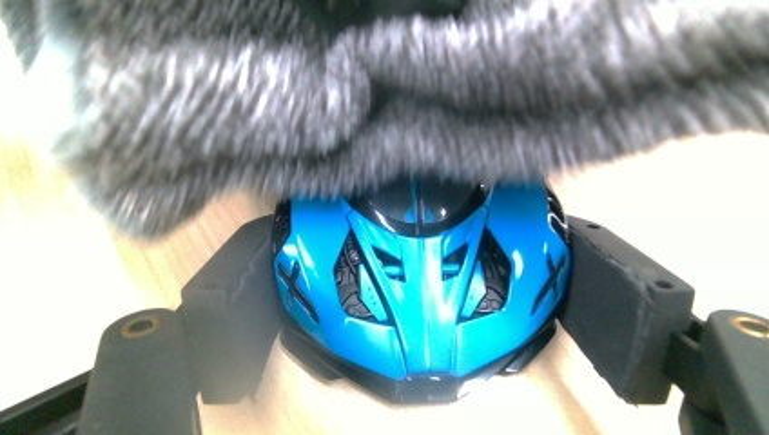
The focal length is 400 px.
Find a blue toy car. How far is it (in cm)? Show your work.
Pixel: (423, 265)
Endpoints: (278, 290), (564, 290)
Apparent size = 564 - 278 = 286 px
Physical size ≈ 5.6 cm
Depth = focal length * physical size / apparent size = 400 * 5.6 / 286 = 7.8 cm
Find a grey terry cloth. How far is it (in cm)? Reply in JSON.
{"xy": [236, 96], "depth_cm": 6.0}
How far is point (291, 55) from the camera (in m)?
0.062
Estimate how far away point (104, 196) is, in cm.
6.3
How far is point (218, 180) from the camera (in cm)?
6.8
